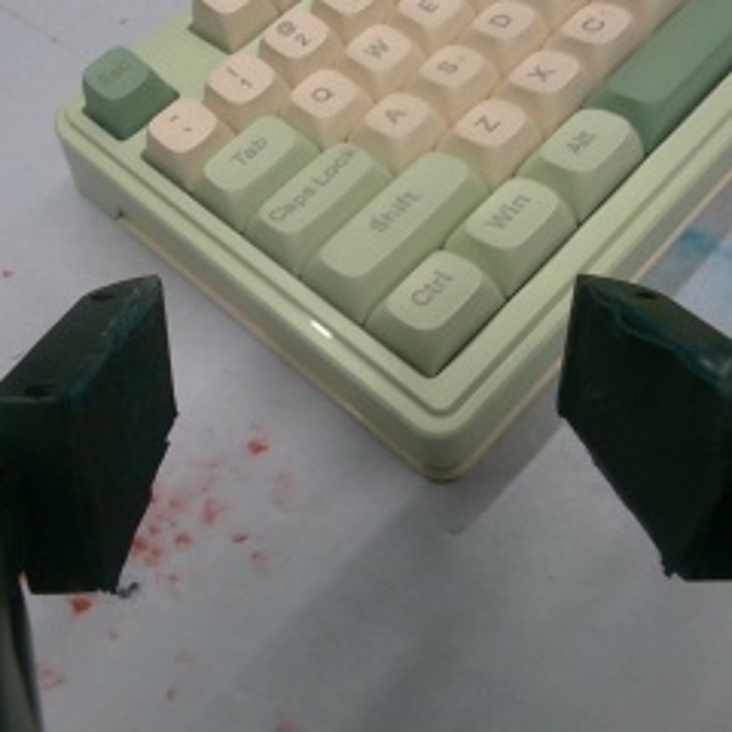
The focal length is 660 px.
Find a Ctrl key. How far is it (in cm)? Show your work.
Pixel: (437, 309)
Edges: (397, 352), (474, 270)
Apparent size = √((474 - 397)² + (352 - 270)²) = 112 px
Real size ≈ 2.2 cm
Depth = focal length · real size / apparent size = 660 · 2.2 / 112 = 13.0 cm
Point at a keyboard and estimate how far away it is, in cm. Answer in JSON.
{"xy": [382, 160], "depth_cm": 14.8}
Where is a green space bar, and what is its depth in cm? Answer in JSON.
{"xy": [684, 59], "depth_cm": 14.3}
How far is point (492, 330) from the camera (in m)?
0.13
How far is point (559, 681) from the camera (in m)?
0.12
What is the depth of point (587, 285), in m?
0.10
